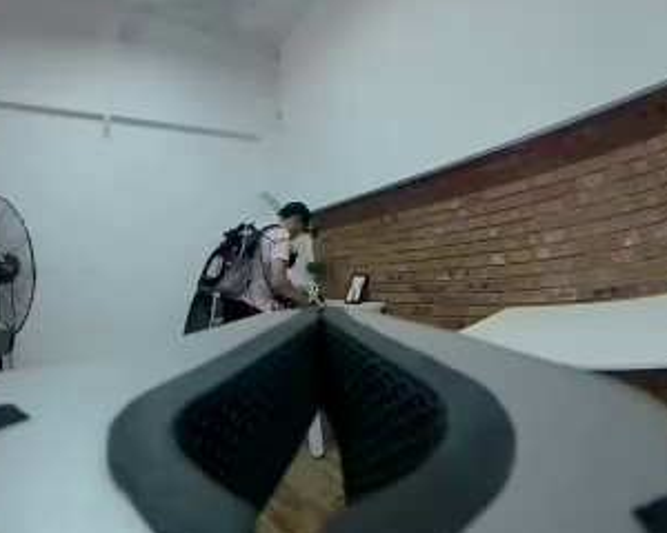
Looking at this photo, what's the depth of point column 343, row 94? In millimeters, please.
Roughly 1969 mm
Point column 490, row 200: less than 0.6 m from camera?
Nope
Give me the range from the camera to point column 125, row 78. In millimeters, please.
Roughly 1970 mm
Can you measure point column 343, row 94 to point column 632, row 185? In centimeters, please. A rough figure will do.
Roughly 170 cm
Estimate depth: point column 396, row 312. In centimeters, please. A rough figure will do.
Roughly 203 cm
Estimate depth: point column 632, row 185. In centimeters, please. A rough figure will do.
Roughly 94 cm
